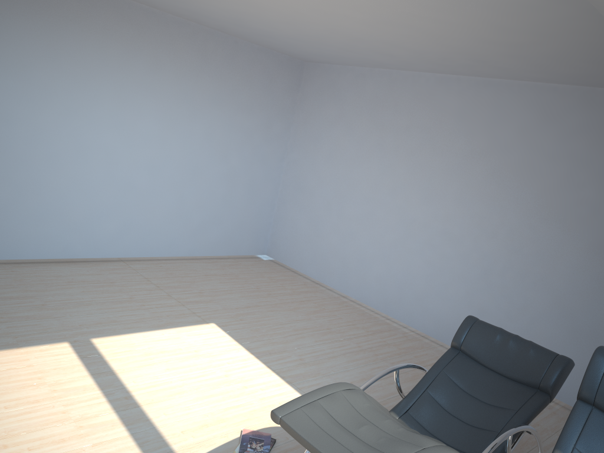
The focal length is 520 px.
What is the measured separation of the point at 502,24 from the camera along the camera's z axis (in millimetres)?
3444

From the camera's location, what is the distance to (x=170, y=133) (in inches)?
249

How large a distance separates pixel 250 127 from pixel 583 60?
4264 millimetres

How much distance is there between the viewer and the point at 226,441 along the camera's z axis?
10.8 feet

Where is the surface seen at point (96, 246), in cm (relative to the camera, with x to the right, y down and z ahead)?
(-239, 24, 609)

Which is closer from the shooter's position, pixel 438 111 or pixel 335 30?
pixel 335 30

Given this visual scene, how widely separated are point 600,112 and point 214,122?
4323 millimetres

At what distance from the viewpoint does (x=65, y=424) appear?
3.12 metres

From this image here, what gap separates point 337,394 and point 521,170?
3.56 m

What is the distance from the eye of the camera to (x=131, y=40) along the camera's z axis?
570 centimetres

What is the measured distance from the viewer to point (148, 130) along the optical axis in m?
6.13

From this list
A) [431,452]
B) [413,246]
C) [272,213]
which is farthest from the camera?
[272,213]

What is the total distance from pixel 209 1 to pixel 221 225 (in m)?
3.22

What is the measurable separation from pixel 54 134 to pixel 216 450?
3.82 metres

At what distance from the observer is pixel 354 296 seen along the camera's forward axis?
22.1 feet

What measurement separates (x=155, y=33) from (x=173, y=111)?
0.90 metres

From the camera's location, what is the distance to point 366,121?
21.9 feet

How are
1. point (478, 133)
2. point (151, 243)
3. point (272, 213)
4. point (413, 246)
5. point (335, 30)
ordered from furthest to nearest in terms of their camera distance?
point (272, 213), point (151, 243), point (413, 246), point (478, 133), point (335, 30)

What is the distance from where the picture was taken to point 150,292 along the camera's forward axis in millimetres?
5540

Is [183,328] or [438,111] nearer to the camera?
[183,328]

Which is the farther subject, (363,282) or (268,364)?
(363,282)

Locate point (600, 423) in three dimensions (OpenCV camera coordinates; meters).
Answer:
(1.44, 0.95, 2.53)

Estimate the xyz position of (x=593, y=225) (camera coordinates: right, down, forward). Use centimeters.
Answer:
(267, -1, 479)
